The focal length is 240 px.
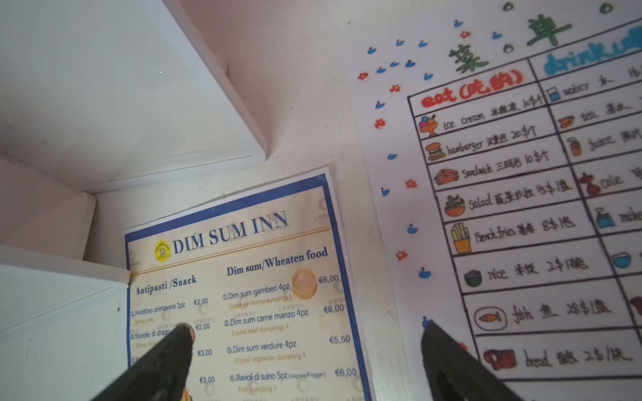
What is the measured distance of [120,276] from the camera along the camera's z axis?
0.644 feet

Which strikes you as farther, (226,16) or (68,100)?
(226,16)

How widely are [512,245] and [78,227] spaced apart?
356mm

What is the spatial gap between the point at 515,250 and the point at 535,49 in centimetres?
11.9

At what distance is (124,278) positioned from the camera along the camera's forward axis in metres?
0.201

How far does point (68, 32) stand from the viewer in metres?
0.109

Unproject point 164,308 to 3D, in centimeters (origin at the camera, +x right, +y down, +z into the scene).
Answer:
(-13.4, 8.6, 19.6)

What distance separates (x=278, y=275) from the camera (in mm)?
176

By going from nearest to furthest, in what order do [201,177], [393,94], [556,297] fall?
1. [556,297]
2. [393,94]
3. [201,177]

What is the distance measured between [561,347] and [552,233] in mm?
55

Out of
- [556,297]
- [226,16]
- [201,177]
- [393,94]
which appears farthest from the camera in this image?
[226,16]

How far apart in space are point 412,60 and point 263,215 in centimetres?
15.5

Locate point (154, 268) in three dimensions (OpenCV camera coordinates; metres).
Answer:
(-0.150, 0.057, 0.206)

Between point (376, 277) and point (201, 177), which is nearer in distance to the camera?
point (376, 277)

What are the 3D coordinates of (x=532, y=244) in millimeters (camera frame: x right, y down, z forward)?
(119, 23, 142)

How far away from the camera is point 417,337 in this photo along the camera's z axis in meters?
0.147

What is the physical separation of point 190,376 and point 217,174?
15.1 centimetres

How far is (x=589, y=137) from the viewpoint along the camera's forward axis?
14.4cm

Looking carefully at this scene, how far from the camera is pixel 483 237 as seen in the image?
0.486 ft

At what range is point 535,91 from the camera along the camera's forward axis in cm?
15.4

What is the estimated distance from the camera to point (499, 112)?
0.516 ft

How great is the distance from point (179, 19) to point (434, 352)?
0.554 feet

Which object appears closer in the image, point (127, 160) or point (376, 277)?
point (376, 277)
